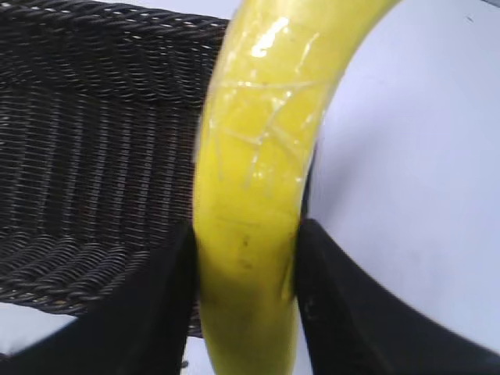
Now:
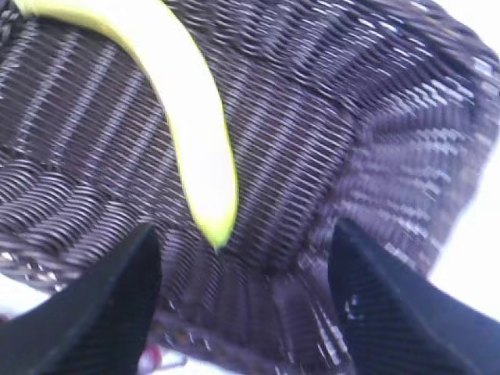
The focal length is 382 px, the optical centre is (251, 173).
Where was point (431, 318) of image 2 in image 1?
on the gripper
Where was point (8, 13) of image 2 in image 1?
out of view
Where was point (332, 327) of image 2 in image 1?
hidden
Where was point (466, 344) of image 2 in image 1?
on the gripper
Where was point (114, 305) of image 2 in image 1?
on the gripper
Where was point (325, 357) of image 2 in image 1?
hidden
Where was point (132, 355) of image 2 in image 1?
on the gripper
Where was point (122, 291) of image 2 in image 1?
on the gripper
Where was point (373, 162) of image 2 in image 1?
hidden
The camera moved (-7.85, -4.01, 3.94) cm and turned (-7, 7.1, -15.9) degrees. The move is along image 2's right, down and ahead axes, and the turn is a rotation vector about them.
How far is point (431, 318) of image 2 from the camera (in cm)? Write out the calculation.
Match in image 1: it moves with the camera, so can't triangulate
Depth by eye ≈ 7.0 cm
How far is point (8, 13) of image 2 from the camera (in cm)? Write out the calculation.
Match in image 1: out of view, so can't triangulate
Depth by eye ≈ 24.4 cm
